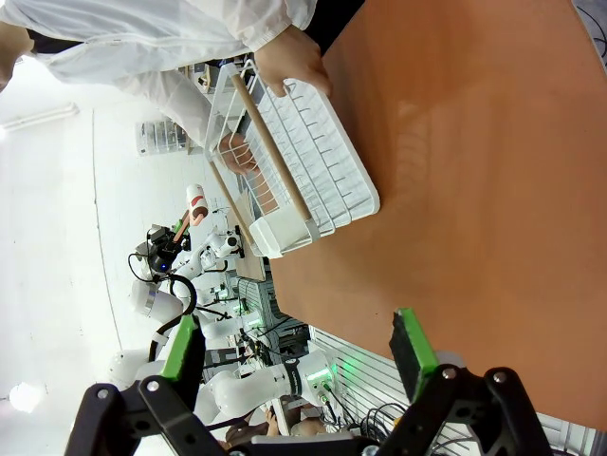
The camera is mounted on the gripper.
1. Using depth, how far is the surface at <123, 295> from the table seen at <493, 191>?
194.9 in
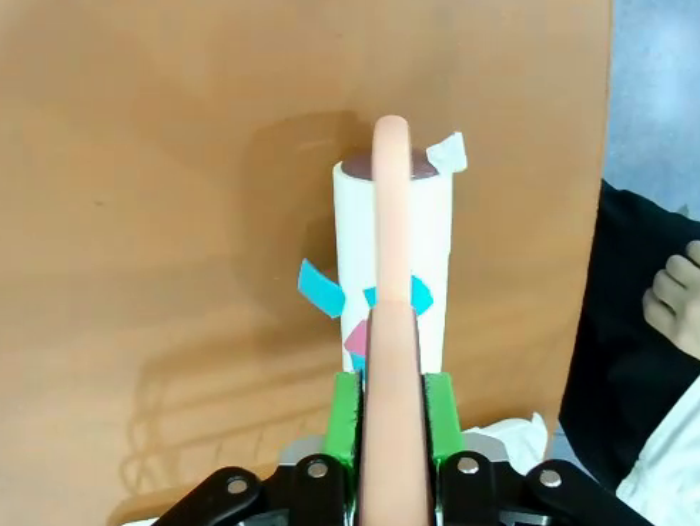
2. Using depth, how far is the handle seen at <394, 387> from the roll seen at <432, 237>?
2.8 in
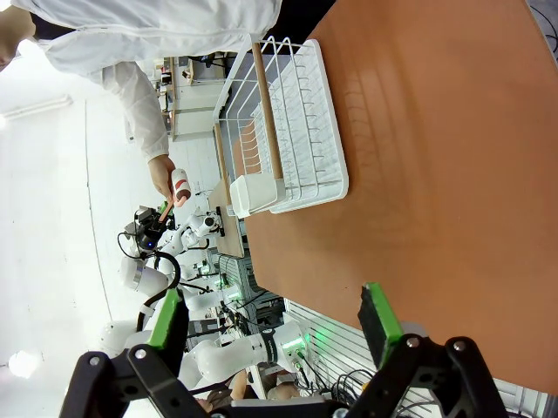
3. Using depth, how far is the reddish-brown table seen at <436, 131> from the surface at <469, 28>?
5.5 in
